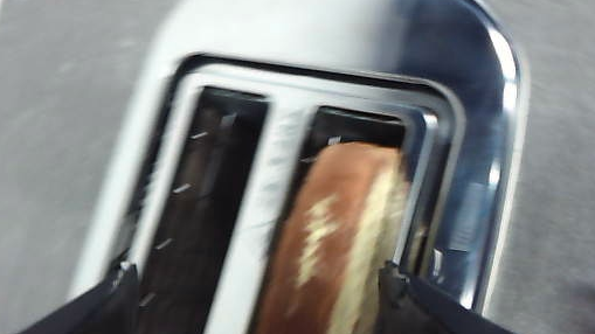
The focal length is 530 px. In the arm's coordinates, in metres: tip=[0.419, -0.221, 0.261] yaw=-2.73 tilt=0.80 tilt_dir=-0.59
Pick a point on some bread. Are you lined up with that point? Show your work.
Bread: pixel (333, 266)
Where the gripper would land if lowered vertically: (306, 287)
Gap right in the picture ≈ 0.008 m
Gap up in the picture ≈ 0.005 m
Picture right, in the arm's axes = (cos(yaw), sin(yaw)) = (cos(-2.73), sin(-2.73)) = (-0.916, -0.400)
Picture up, in the arm's axes = (-sin(yaw), cos(yaw)) = (0.400, -0.916)
Move = gap right × picture right + gap up × picture up = 0.008 × (-0.916, -0.400) + 0.005 × (0.400, -0.916) = (-0.005, -0.008) m
New position = tip + move = (0.419, -0.221) + (-0.005, -0.008) = (0.414, -0.229) m
Distance to move = √((-0.005)² + (-0.008)²) = 0.009 m
Lined up (within 0.02 m)? 0.009 < 0.02, so yes
